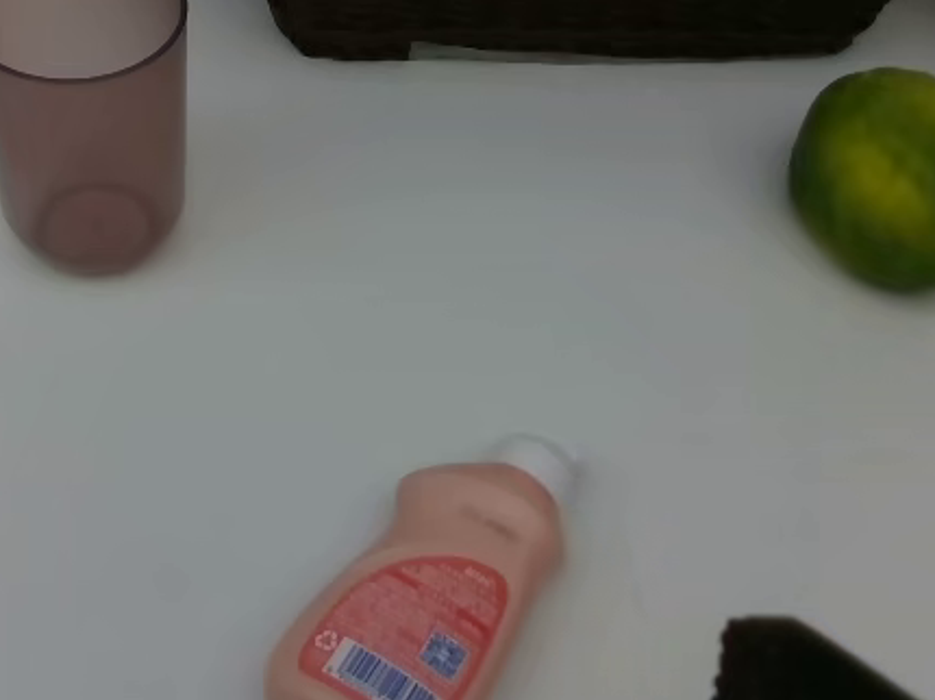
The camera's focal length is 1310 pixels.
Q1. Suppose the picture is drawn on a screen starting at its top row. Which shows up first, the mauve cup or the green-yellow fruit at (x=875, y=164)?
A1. the mauve cup

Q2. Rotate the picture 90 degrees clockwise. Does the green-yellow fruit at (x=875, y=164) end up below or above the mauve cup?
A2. below

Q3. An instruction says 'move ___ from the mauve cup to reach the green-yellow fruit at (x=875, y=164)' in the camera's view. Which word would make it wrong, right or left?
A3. left

